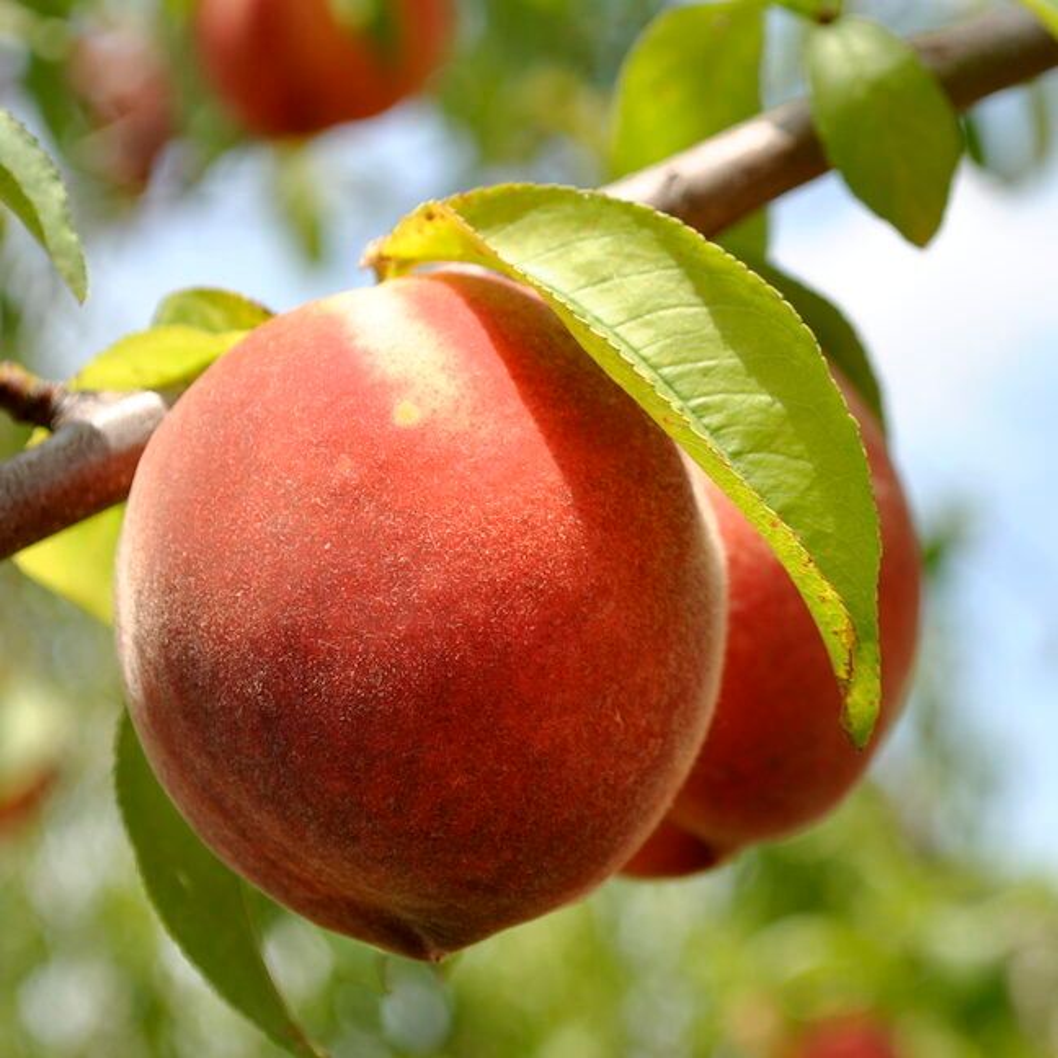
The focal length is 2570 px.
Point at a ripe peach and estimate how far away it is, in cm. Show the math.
Location: (420, 614)
Edges: (371, 291), (464, 942)
Size in pixels = √((464 - 371)² + (942 - 291)²) = 658 px
Actual size ≈ 7.6 cm
Distance = focal length · actual size / size in pixels = 2570 · 7.6 / 658 = 29.7 cm
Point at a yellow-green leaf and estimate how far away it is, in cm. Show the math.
Location: (697, 381)
Edges: (511, 190), (879, 689)
Size in pixels = √((879 - 511)² + (689 - 190)²) = 620 px
Actual size ≈ 7.2 cm
Distance = focal length · actual size / size in pixels = 2570 · 7.2 / 620 = 29.8 cm
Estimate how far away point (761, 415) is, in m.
0.295
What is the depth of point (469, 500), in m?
0.292
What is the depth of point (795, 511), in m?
0.290
